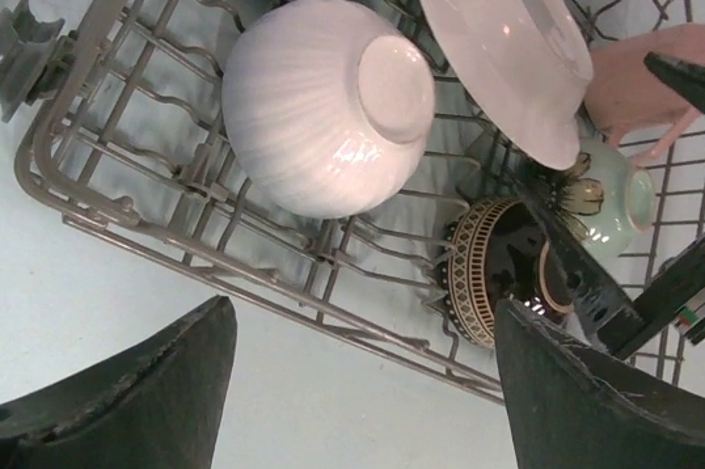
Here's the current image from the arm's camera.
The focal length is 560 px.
Cutting the print down the middle and keeping only the left piece, would you still have most of the dish rack located at <123, 159>? yes
Which side of the dish rack located at <123, 159> would you tap to send it away from the middle of the picture, right or left? right
